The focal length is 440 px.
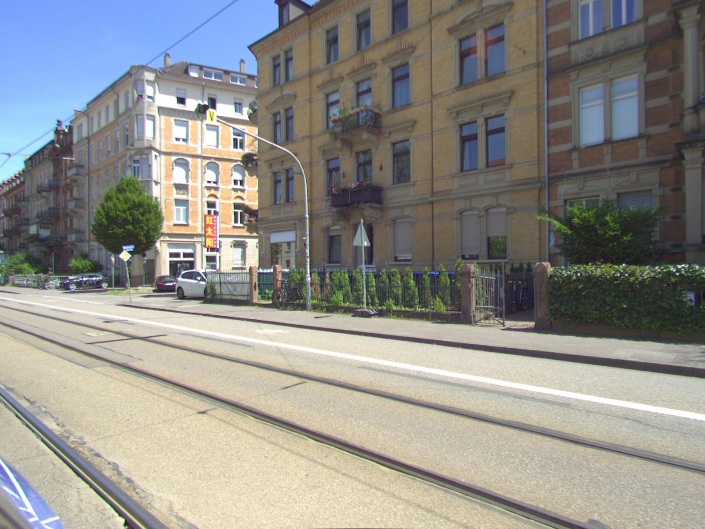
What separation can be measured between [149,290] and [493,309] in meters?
37.2

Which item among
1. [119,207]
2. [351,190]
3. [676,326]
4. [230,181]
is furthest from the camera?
[230,181]

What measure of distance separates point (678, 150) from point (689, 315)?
5.58 meters

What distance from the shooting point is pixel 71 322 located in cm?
1614

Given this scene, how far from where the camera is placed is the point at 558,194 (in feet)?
52.1

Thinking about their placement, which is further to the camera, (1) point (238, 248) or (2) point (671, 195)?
(1) point (238, 248)

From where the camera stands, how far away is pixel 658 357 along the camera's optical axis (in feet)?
24.7

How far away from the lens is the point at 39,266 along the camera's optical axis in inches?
2213

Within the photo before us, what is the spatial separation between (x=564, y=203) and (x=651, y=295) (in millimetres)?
7636

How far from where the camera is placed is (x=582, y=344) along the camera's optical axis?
9156mm

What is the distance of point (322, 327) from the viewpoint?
13242 millimetres

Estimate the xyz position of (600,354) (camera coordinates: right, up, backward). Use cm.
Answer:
(456, -160, -797)

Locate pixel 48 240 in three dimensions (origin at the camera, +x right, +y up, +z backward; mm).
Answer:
(-41264, 3250, -60711)

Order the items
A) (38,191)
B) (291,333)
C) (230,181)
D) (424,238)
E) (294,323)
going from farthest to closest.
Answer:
(38,191) → (230,181) → (424,238) → (294,323) → (291,333)

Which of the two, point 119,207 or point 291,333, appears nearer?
point 291,333

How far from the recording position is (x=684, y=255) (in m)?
13.1

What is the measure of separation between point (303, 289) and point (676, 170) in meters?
12.9

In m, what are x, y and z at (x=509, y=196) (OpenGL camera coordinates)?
(6.09, 2.56, -16.86)

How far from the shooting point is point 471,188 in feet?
59.4

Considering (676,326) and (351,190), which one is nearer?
(676,326)

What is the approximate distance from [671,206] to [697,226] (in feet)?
7.51

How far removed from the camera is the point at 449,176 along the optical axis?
18796 millimetres

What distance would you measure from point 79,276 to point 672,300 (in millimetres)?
46015
